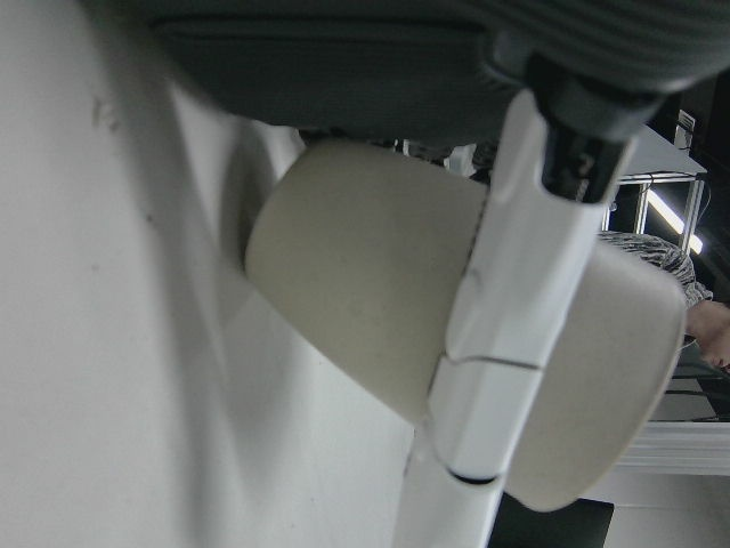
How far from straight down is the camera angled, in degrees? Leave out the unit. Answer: 80
